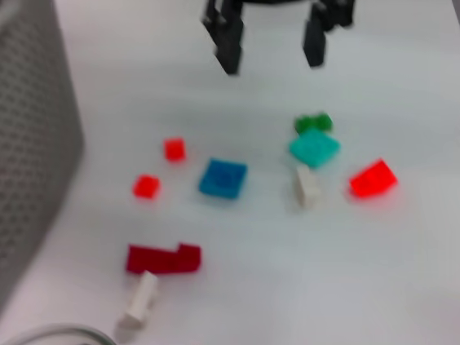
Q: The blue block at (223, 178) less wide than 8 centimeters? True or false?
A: True
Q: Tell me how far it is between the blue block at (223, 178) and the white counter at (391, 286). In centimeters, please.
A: 14.8 centimeters
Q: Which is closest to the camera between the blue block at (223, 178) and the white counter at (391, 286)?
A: The white counter
